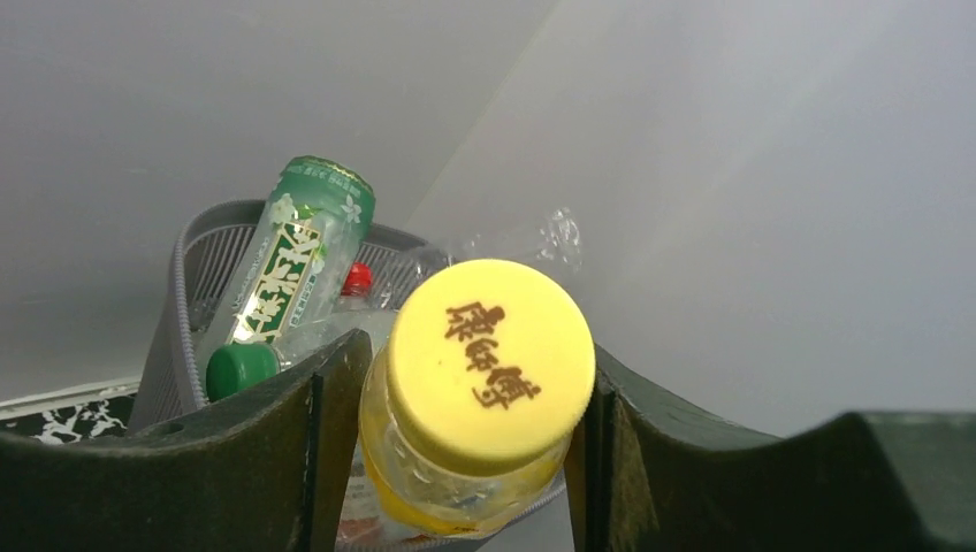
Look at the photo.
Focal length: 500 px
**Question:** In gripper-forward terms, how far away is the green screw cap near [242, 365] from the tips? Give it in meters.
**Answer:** 0.041 m.

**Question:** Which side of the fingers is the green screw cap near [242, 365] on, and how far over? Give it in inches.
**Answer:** Left 4.3 in.

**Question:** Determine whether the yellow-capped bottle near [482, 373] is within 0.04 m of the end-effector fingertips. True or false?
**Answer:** False.

